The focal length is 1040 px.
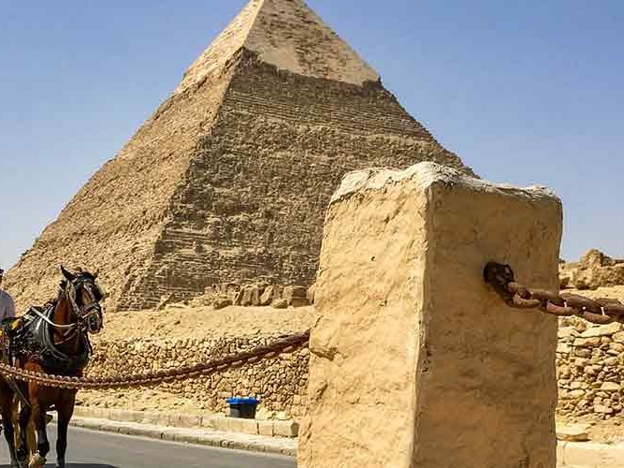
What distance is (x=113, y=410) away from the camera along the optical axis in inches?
696

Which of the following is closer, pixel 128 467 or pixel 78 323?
pixel 78 323

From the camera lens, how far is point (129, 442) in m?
12.6

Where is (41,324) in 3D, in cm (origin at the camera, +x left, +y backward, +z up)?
(176, -675, -59)

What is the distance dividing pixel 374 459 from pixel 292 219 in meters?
71.5

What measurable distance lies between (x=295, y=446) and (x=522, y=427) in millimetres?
9341

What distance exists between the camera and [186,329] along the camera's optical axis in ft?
83.9

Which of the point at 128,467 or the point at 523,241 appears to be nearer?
the point at 523,241

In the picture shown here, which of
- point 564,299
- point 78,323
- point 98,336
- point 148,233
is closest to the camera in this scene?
point 564,299

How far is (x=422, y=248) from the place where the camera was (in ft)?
7.50

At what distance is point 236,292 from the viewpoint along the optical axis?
106 feet

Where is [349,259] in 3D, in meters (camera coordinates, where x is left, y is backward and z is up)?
(-0.09, -2.55, -0.06)

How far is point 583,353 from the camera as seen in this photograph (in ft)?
37.1

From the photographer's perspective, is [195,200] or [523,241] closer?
[523,241]

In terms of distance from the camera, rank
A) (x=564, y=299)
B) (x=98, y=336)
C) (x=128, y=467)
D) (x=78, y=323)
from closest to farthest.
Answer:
(x=564, y=299) < (x=78, y=323) < (x=128, y=467) < (x=98, y=336)

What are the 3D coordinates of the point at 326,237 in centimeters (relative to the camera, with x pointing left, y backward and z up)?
(-4, -266, -1)

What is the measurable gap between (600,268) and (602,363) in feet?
12.3

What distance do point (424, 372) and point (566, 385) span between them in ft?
31.5

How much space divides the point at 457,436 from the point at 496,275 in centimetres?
37

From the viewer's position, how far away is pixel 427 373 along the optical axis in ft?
7.36

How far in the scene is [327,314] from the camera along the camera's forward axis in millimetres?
2600

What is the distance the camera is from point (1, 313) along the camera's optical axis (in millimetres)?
7622

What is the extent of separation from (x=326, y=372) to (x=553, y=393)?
55 centimetres
